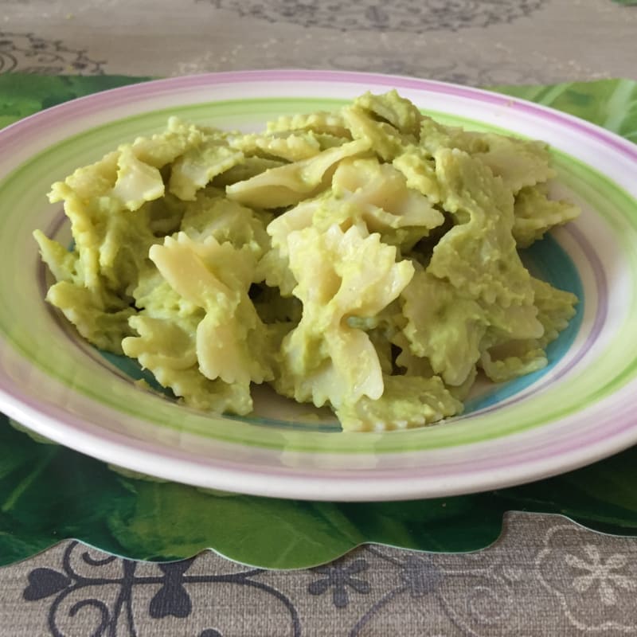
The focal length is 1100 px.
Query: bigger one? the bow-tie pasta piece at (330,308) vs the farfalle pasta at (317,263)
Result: farfalle pasta
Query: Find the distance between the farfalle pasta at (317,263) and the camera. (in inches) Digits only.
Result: 11.8
